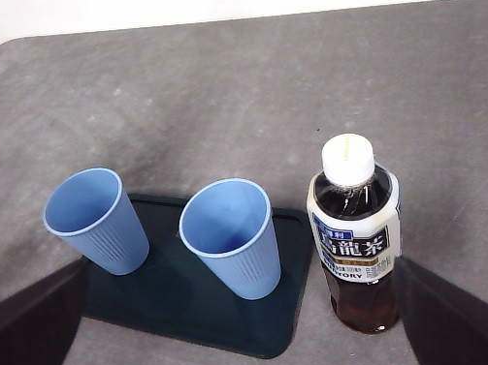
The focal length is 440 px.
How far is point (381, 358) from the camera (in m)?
0.373
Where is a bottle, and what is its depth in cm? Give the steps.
Pixel: (352, 202)
Endpoints: (313, 234), (399, 232)
Span in the image = sqrt((399 - 313)^2 + (234 - 232)^2) = 86 px
Real span ≈ 5.6 cm
Distance = focal length * real span / span in the image = 440 * 5.6 / 86 = 28.7 cm
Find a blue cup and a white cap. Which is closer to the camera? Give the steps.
Blue cup: at (89, 212), depth ≈ 47.6 cm
White cap: at (347, 153), depth ≈ 26.3 cm
Comparison: 26.3 < 47.6
Answer: white cap
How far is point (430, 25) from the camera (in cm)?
64.8
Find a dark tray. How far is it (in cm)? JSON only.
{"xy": [173, 298], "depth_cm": 45.3}
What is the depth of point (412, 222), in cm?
44.9
